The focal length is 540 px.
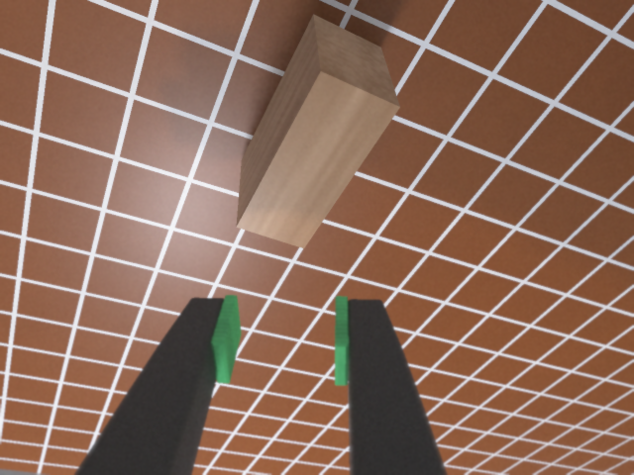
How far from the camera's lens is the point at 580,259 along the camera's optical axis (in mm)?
232

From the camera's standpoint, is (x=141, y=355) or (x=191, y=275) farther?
(x=141, y=355)

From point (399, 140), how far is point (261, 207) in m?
0.058

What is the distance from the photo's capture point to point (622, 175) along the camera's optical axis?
0.200m

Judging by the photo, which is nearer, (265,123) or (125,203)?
(265,123)

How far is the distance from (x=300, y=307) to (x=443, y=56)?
127 millimetres

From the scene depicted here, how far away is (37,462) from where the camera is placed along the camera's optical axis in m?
0.337

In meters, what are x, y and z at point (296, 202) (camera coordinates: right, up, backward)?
(-0.006, 0.010, -0.156)

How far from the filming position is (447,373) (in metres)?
0.290

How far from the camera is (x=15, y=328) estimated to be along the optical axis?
243 millimetres

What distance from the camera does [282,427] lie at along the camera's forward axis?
0.323 meters

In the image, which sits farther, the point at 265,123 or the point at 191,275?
the point at 191,275

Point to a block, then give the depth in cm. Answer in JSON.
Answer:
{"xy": [314, 133], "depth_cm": 14.0}

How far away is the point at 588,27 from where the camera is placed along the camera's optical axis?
0.160m

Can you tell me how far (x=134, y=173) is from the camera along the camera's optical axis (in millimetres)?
187

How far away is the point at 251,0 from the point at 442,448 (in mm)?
308

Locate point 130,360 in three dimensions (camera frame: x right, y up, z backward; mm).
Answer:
(-92, -61, -266)

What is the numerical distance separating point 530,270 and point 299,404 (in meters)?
0.148
